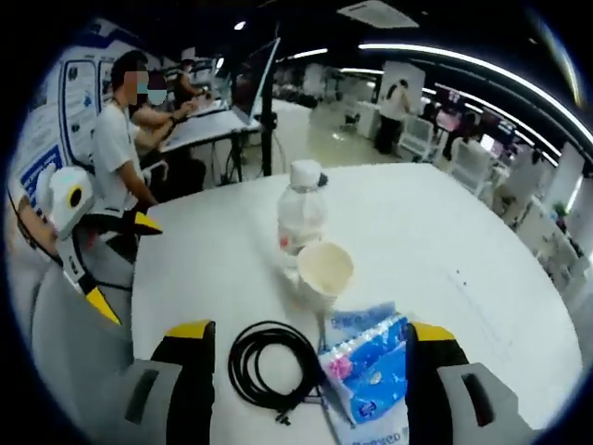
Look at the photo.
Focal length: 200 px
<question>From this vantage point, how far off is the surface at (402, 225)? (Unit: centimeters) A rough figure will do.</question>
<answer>Estimated at 42 cm.</answer>
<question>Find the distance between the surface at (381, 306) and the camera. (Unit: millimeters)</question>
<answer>That's 240 mm.</answer>
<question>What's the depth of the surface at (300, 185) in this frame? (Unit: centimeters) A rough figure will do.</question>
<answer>The depth is 20 cm.</answer>
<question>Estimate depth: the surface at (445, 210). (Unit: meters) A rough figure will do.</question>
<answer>Around 0.50 m.</answer>
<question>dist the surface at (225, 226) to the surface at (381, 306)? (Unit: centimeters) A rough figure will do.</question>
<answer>Roughly 32 cm.</answer>
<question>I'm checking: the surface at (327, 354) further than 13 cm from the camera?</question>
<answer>Yes</answer>
